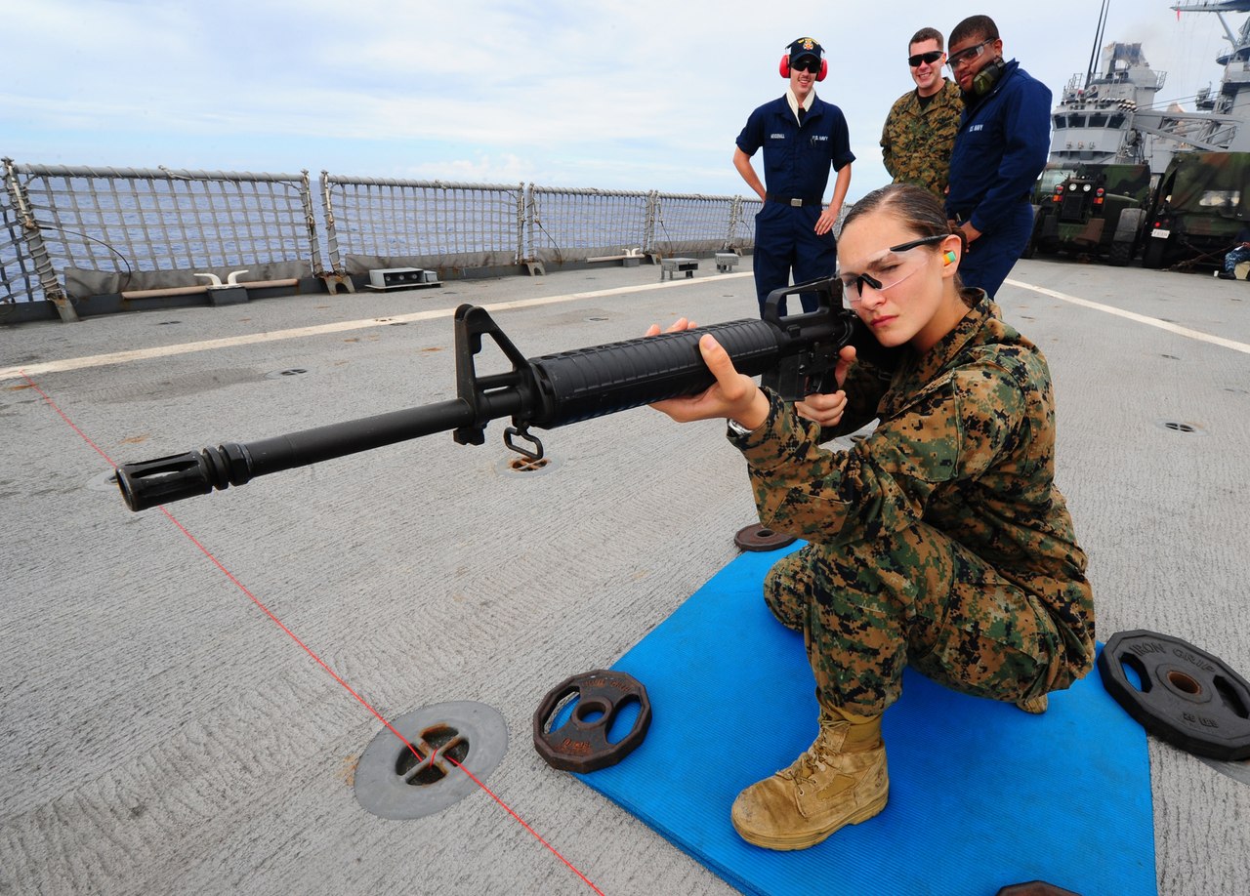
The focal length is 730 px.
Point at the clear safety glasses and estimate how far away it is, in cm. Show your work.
Position in the image: (889, 268)
Endpoints: (843, 294), (949, 234)
Span in the image = √((949 − 843)² + (294 − 234)²) = 122 px
Physical span ≈ 17.4 cm
Distance = focal length × physical span ÷ span in the image = 730 × 17.4 ÷ 122 = 104.1 cm
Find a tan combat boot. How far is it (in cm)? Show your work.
Position in the image: (819, 788)
Endpoints: (746, 841), (880, 740)
Span in the image = √((880 − 746)² + (841 − 740)²) = 168 px
Physical span ≈ 23.8 cm
Distance = focal length × physical span ÷ span in the image = 730 × 23.8 ÷ 168 = 103.4 cm
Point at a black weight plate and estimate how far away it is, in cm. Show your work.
Position in the image: (586, 731)
Endpoints: (539, 753), (644, 687)
Span in the image = √((644 − 539)² + (753 − 687)²) = 124 px
Physical span ≈ 19.6 cm
Distance = focal length × physical span ÷ span in the image = 730 × 19.6 ÷ 124 = 115.4 cm
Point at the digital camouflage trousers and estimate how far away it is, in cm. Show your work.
Position in the image: (911, 621)
Endpoints: (764, 593), (1059, 649)
Span in the image = √((1059 − 764)² + (649 − 593)²) = 300 px
Physical span ≈ 41.8 cm
Distance = focal length × physical span ÷ span in the image = 730 × 41.8 ÷ 300 = 101.7 cm
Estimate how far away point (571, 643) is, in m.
1.37
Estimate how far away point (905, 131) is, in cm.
289.8
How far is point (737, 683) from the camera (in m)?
1.27
